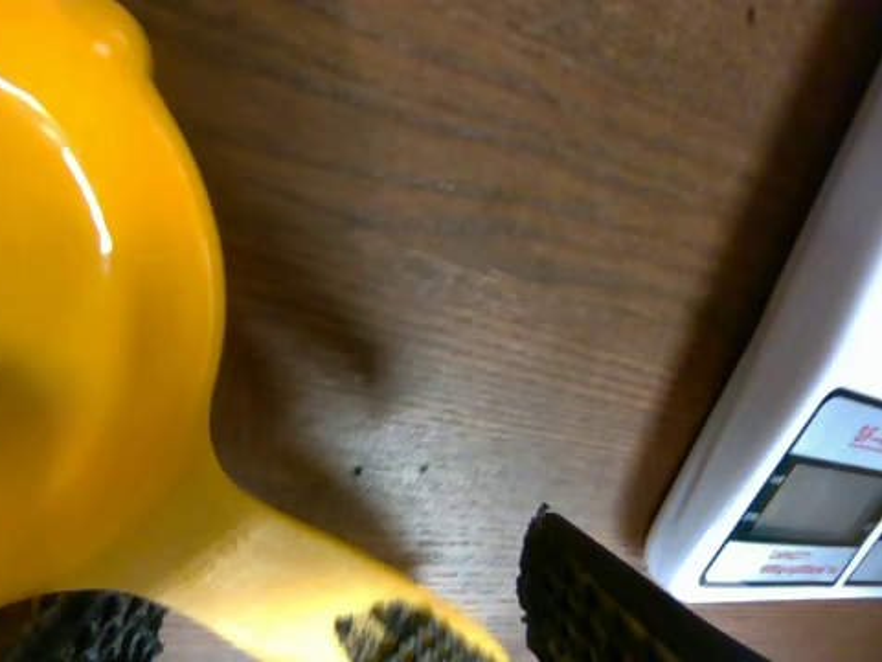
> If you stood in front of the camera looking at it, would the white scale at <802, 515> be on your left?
yes
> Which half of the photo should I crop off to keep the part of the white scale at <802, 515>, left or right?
left
